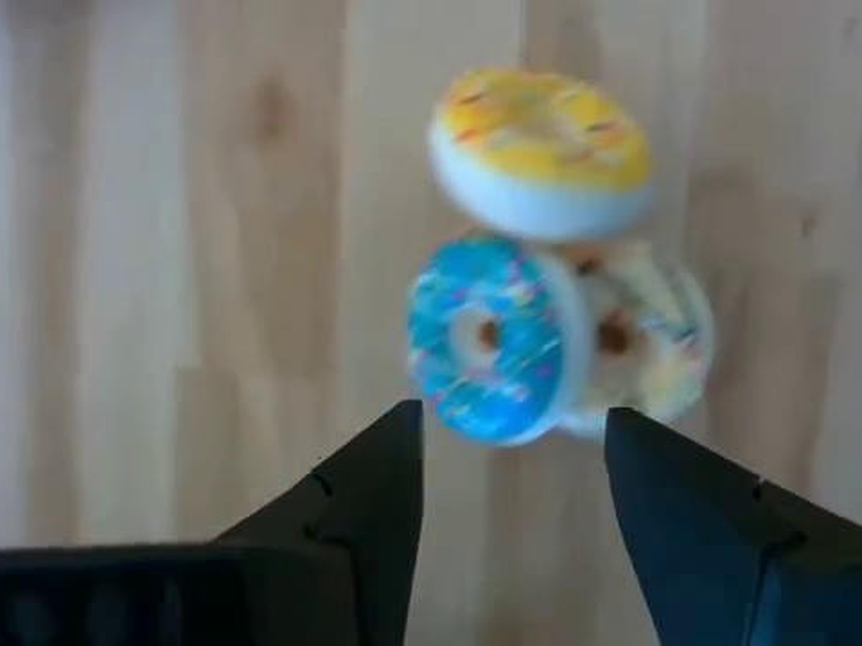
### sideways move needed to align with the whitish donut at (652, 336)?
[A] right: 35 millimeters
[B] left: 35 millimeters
[A] right: 35 millimeters

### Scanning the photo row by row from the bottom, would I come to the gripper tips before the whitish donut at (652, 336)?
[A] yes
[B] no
[A] yes

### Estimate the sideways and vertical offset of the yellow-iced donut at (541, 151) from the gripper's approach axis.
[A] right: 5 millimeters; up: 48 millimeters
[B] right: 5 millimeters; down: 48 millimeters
[A] right: 5 millimeters; up: 48 millimeters

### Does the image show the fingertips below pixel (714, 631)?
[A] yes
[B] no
[B] no

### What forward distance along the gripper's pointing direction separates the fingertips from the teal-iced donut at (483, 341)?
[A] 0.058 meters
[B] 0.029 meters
[B] 0.029 meters

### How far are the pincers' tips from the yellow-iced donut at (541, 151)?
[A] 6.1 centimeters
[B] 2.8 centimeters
[A] 6.1 centimeters

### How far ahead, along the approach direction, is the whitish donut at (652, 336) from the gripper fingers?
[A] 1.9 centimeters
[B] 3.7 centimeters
[B] 3.7 centimeters

